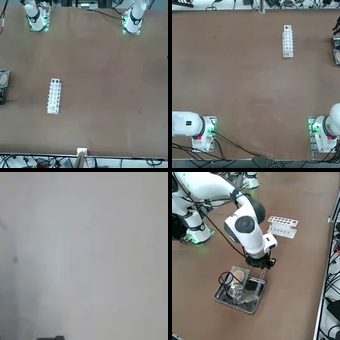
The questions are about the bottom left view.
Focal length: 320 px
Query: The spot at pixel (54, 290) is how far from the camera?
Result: 28.2 centimeters
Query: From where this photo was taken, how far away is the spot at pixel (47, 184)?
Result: 29.4 centimeters
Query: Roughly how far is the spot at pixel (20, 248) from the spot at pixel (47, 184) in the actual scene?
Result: 6.5 centimeters
